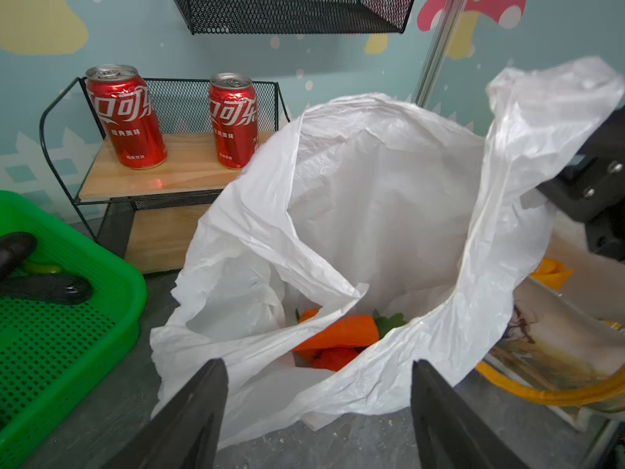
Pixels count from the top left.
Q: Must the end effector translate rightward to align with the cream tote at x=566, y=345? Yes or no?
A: Yes.
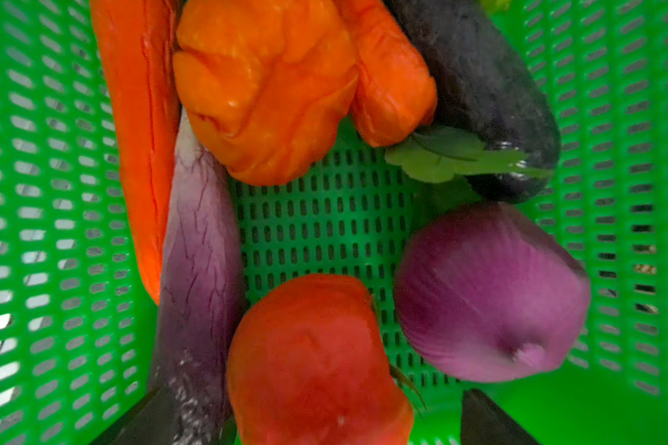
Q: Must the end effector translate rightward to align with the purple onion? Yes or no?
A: Yes.
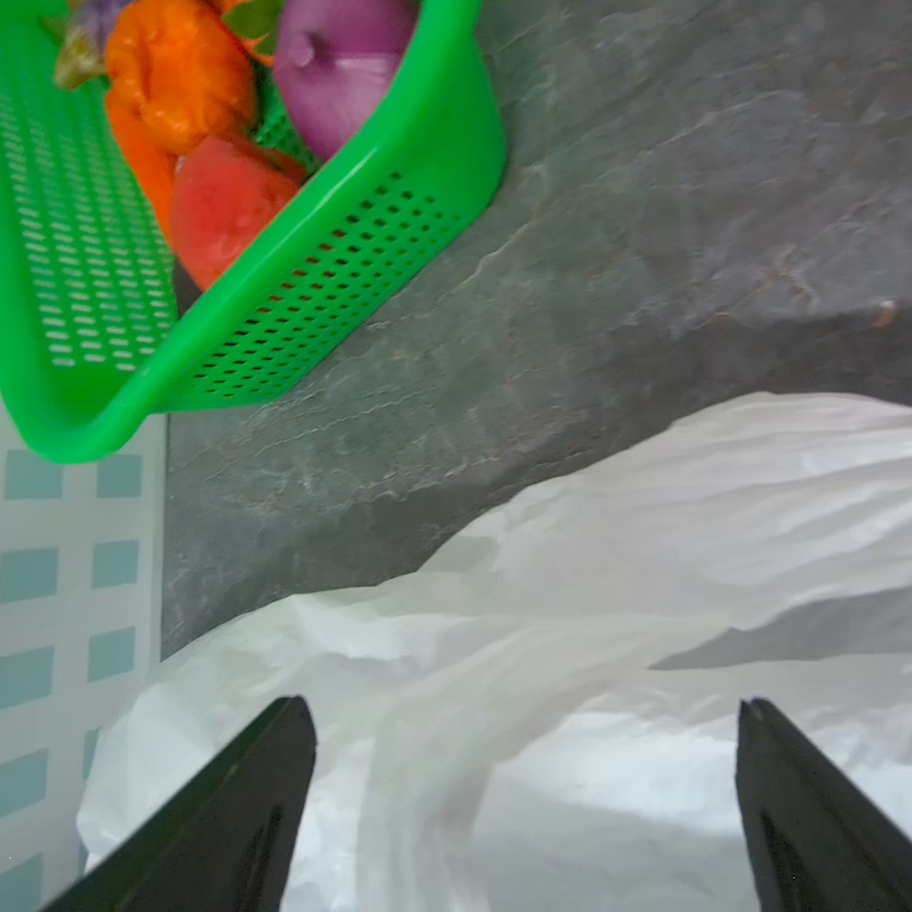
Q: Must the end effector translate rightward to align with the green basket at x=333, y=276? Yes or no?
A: No.
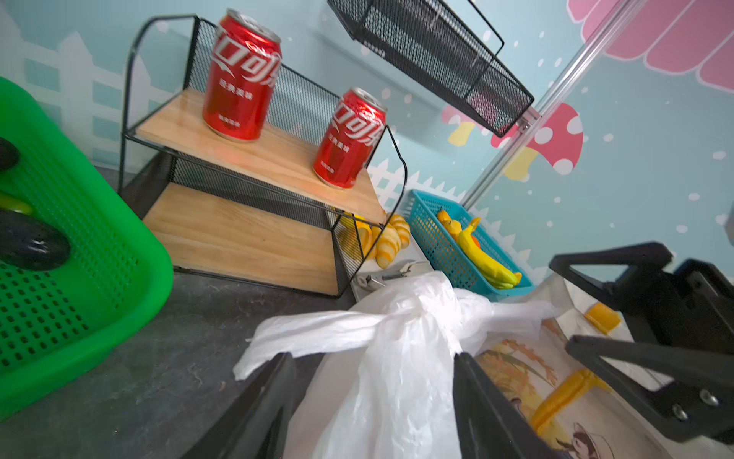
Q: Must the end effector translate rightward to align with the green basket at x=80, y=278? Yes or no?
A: No.
